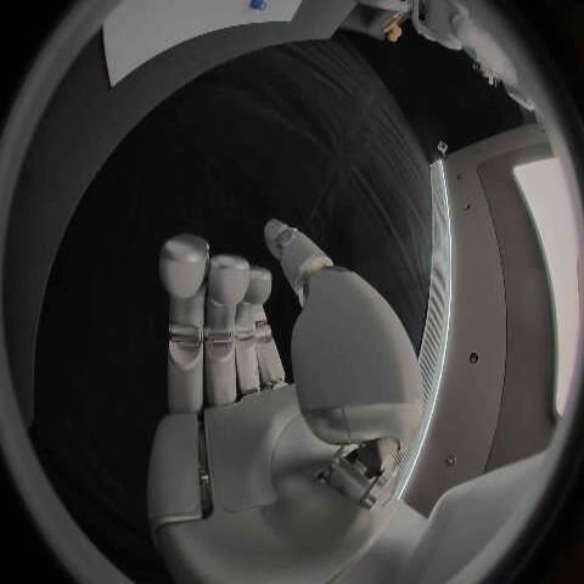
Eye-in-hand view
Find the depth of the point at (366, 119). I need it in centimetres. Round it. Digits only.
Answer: 95
